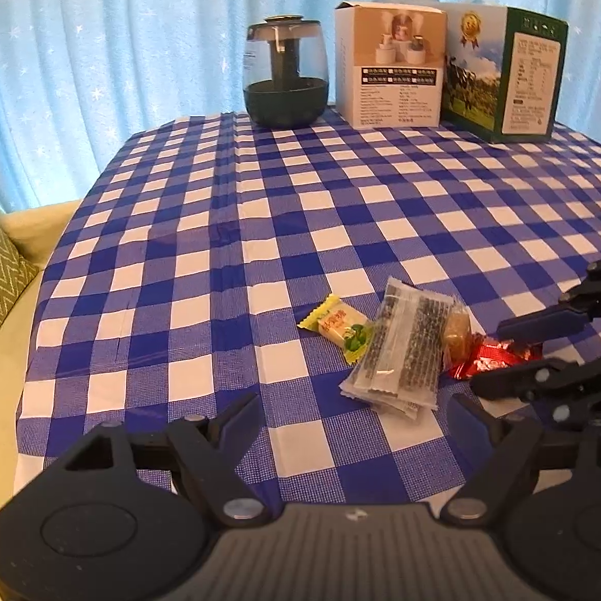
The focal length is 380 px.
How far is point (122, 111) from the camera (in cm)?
70.4
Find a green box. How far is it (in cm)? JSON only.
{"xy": [504, 80], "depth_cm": 41.5}
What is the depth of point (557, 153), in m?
0.47
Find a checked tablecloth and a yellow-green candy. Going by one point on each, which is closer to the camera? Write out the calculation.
Checked tablecloth: pixel (315, 197), depth ≈ 34.2 cm
Yellow-green candy: pixel (338, 325), depth ≈ 22.1 cm
Depths: 22.1 < 34.2
Answer: yellow-green candy
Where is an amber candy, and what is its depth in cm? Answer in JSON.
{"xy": [455, 330], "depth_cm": 20.4}
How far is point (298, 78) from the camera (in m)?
0.48
